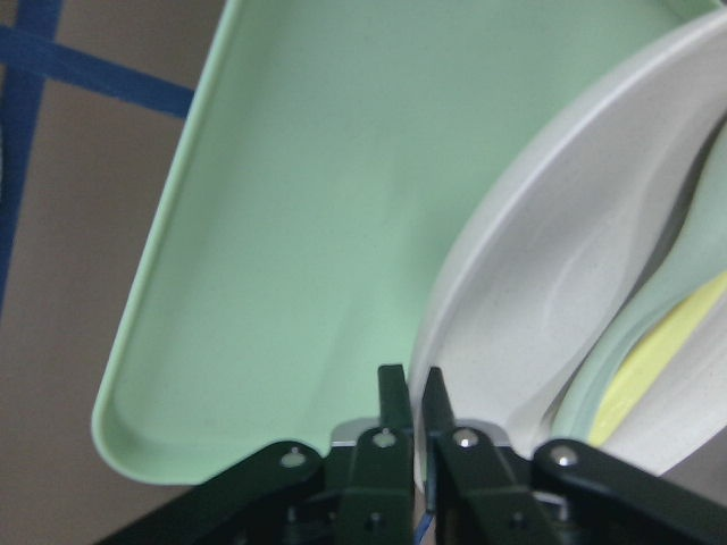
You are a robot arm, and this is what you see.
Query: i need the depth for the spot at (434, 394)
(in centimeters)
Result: approximately 13.7 cm
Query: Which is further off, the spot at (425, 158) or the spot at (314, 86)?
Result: the spot at (425, 158)
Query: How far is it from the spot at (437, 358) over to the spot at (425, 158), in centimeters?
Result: approximately 9.3 cm
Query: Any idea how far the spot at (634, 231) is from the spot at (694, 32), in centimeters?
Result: approximately 6.2 cm
